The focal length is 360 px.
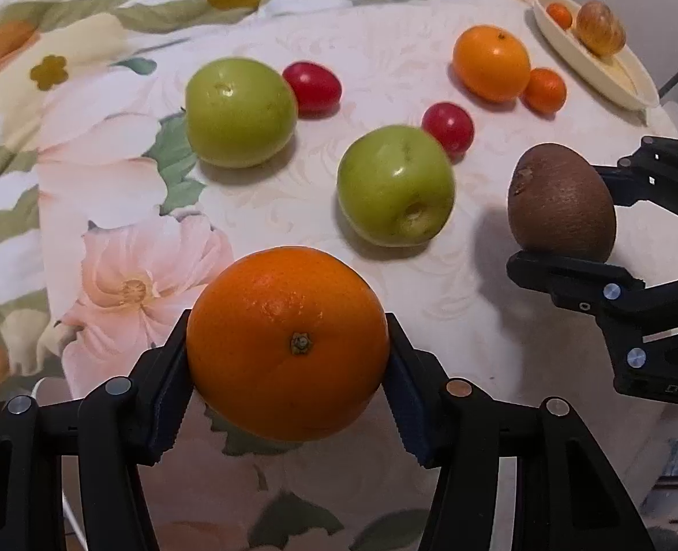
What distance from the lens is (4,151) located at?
0.32m

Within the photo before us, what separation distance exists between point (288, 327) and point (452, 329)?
104 mm

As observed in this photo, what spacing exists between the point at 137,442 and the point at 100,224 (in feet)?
0.42

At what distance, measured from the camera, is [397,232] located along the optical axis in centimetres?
14.3

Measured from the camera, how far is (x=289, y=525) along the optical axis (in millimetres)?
123

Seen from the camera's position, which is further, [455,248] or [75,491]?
[455,248]

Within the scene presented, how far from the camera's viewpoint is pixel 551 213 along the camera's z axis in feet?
0.40

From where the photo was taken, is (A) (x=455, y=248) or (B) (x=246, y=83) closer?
(B) (x=246, y=83)

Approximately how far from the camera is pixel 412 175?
0.437ft

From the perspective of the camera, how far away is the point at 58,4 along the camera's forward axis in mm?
372

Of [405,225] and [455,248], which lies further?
[455,248]

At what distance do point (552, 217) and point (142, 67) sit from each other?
25.2cm

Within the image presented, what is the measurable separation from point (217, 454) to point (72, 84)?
249 mm

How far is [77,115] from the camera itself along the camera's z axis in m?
0.16

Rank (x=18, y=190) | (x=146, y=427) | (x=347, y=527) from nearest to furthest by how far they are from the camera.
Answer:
(x=146, y=427) → (x=347, y=527) → (x=18, y=190)

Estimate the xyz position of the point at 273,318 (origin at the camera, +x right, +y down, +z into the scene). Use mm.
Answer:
(-15, 10, 83)

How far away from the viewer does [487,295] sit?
171mm

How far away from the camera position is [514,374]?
0.526ft

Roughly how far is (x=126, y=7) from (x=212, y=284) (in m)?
0.64

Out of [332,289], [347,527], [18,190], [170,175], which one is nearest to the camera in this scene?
[332,289]

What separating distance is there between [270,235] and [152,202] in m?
0.06

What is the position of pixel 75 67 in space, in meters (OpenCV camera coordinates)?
(-0.399, -0.311, 0.362)

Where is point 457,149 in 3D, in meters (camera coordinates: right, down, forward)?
(0.067, -0.067, 0.180)
